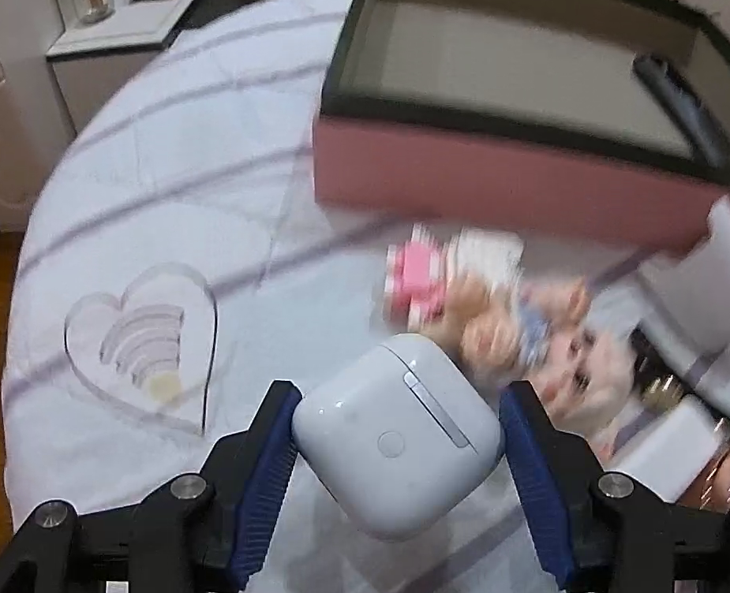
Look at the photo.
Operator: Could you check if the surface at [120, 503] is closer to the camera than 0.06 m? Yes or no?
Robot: no
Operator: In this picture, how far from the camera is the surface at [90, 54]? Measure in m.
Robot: 0.799
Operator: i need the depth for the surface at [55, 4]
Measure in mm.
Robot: 762
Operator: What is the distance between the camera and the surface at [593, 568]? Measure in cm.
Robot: 6.1
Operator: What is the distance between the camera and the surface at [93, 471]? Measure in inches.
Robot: 5.6
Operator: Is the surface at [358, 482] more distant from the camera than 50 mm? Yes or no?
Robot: yes
